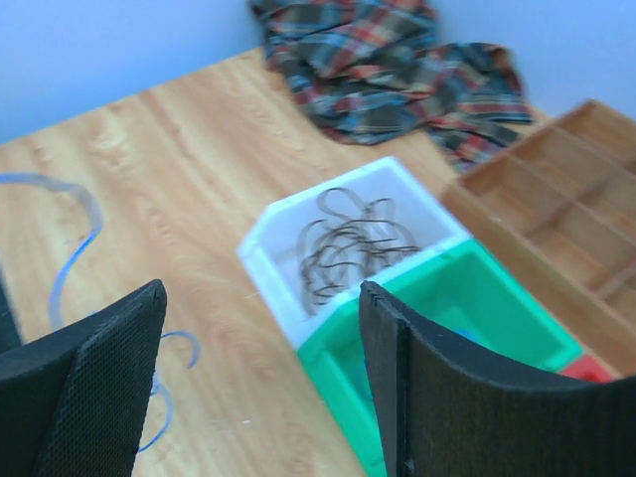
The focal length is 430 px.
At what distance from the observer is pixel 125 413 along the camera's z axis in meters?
0.107

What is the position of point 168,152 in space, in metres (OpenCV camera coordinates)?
(-0.197, -0.113, 0.544)

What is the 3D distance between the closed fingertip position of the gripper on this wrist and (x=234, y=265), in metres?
0.311

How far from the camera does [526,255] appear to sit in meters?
0.435

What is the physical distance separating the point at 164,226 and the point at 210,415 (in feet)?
0.717

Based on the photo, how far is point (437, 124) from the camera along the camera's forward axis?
1.923 ft

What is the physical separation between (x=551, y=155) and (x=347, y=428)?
42.5 centimetres

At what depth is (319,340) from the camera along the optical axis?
0.353 m

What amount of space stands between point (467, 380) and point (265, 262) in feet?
1.124

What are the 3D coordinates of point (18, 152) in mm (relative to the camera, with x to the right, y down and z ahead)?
(-399, -114, 531)

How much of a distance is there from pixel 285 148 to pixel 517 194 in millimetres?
286

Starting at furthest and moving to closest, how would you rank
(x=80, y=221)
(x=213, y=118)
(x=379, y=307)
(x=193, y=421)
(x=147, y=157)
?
(x=213, y=118)
(x=147, y=157)
(x=80, y=221)
(x=193, y=421)
(x=379, y=307)

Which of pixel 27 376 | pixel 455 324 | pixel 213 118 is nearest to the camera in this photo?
pixel 27 376

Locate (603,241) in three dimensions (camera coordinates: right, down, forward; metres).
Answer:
(0.291, 0.003, 0.461)

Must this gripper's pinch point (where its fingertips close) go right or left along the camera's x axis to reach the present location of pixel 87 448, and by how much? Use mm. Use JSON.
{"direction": "left", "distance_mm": 29}

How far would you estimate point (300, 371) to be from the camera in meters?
0.390

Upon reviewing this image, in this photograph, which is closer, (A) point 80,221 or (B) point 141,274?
(B) point 141,274

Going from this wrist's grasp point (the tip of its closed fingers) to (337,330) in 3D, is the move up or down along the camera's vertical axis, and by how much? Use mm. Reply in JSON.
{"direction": "down", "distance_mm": 56}

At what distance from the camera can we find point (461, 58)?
2.187 ft

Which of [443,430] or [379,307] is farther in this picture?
[379,307]

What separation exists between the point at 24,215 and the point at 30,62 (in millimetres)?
225

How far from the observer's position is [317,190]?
415 millimetres

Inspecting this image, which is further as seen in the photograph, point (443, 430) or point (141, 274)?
point (141, 274)

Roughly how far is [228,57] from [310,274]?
0.471 m

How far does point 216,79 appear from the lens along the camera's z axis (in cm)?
64.2

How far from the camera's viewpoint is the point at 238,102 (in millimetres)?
612

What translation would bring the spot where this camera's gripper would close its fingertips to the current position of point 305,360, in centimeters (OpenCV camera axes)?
(0.8, 8.4, 21.3)
